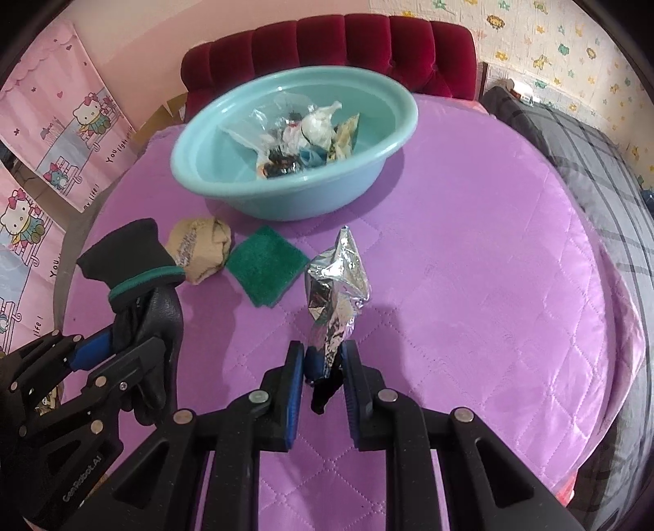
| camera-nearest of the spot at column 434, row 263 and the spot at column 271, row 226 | spot at column 434, row 263 |
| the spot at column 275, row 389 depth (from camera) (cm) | 8.7 |
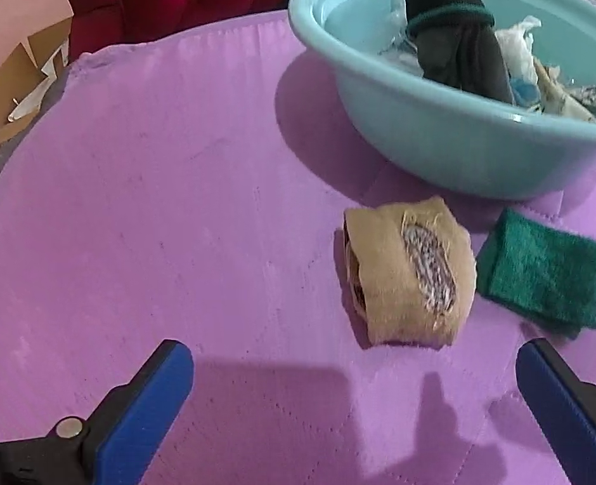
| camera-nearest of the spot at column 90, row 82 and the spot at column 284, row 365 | spot at column 284, row 365 |
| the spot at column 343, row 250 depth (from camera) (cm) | 21.7 |
